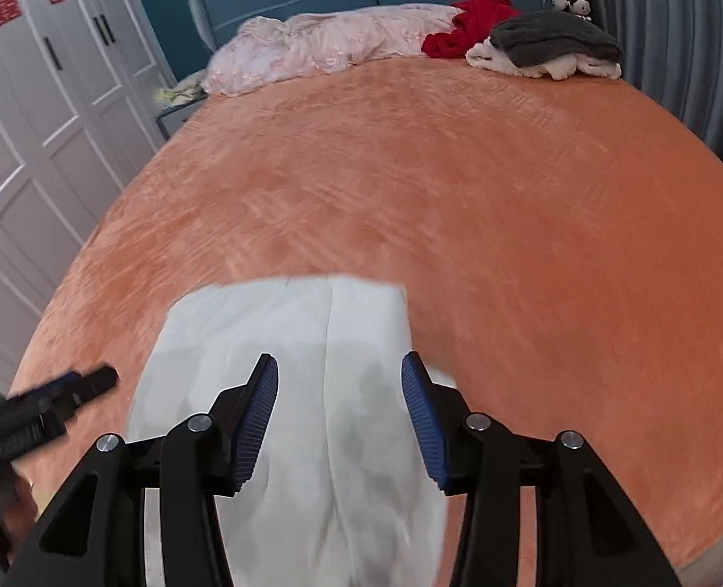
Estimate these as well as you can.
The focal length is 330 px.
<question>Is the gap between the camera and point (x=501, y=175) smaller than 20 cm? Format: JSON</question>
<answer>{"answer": false}</answer>
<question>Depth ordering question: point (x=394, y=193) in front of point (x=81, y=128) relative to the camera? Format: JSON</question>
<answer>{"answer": true}</answer>
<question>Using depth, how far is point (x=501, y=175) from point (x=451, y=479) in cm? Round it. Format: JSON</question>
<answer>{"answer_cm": 51}</answer>
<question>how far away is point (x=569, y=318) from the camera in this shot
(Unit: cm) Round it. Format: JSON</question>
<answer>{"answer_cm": 31}</answer>
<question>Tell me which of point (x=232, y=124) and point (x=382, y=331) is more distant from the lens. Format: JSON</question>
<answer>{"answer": "point (x=232, y=124)"}</answer>
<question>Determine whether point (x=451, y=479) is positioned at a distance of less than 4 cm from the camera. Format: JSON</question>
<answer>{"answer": false}</answer>
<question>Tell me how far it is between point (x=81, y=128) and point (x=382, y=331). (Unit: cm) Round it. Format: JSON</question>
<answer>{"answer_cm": 174}</answer>
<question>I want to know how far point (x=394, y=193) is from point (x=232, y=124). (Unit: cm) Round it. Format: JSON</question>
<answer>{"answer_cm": 72}</answer>
